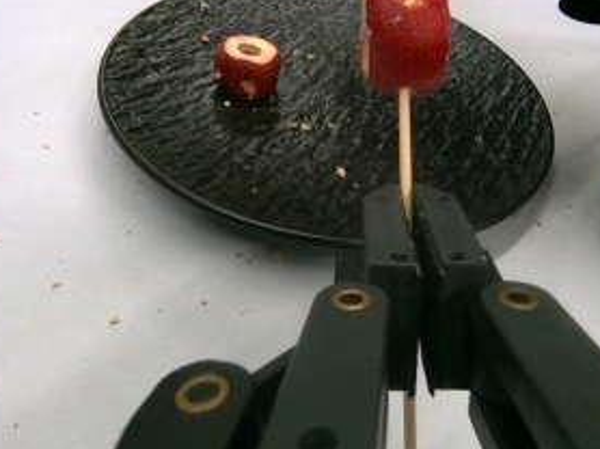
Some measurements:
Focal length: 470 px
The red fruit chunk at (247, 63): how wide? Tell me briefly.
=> My estimate is 1.1 inches.
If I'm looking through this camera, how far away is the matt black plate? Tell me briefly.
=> Its depth is about 7.1 inches.
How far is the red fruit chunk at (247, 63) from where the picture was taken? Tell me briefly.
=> Depth: 8.1 inches.
